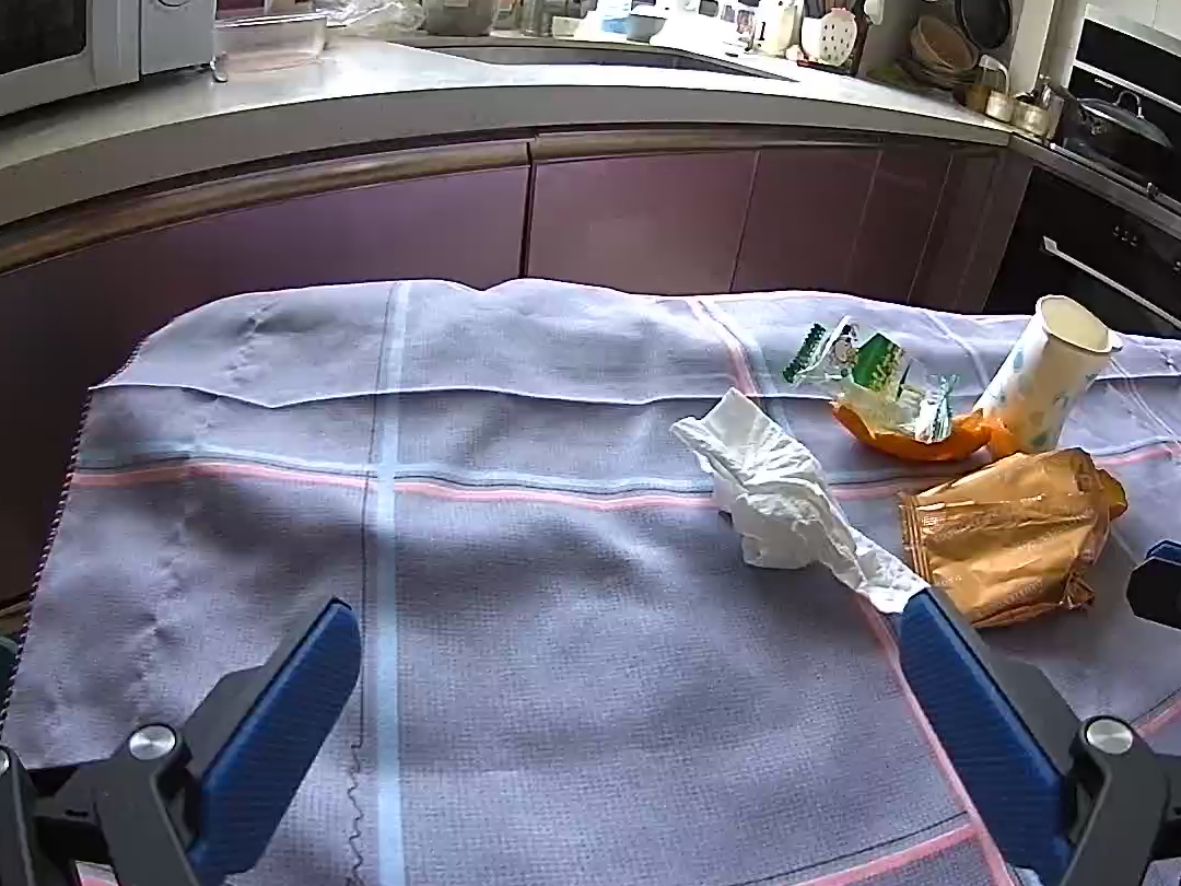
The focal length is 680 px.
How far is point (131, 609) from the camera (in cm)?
15.8
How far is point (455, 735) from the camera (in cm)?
15.9
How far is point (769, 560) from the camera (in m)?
0.220
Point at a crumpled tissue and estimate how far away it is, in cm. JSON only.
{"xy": [771, 494], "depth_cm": 22.2}
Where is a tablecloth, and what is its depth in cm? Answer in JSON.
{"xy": [569, 686], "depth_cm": 17.9}
